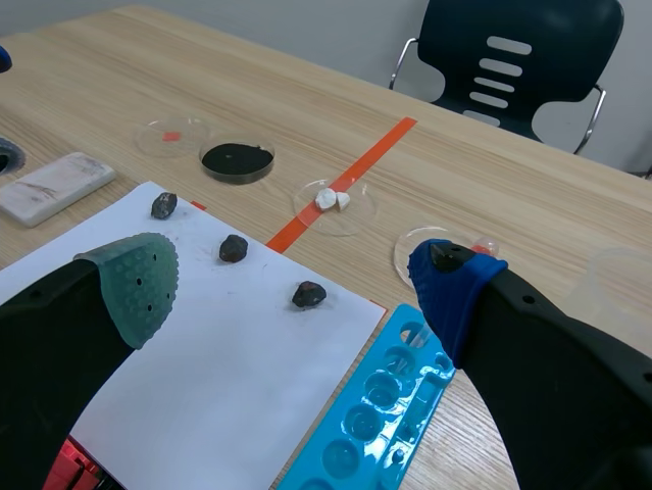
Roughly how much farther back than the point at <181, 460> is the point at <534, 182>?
23.2 centimeters
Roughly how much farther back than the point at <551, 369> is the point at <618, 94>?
100.8 centimeters
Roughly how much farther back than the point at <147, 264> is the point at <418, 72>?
108.9 centimeters
